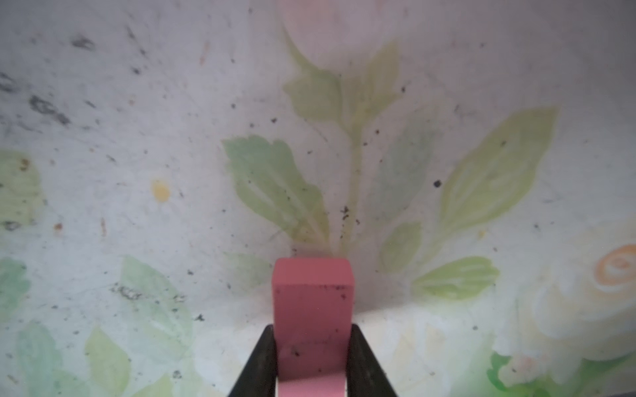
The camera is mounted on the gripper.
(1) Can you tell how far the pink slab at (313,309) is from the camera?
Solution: 0.078 meters from the camera.
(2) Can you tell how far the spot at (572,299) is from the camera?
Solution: 0.107 meters from the camera.
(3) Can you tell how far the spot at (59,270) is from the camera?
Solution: 0.099 meters from the camera.
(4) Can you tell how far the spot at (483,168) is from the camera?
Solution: 0.087 meters from the camera.
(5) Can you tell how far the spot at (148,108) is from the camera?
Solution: 0.079 meters from the camera.
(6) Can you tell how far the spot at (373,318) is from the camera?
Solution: 0.109 meters from the camera.
